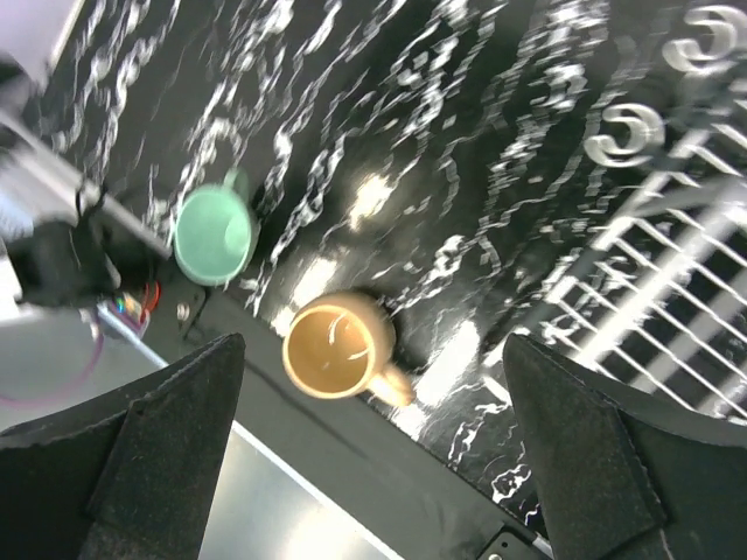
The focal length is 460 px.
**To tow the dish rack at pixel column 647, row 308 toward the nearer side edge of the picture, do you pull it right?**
yes

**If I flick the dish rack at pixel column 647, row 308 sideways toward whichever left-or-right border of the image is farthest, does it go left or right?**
left

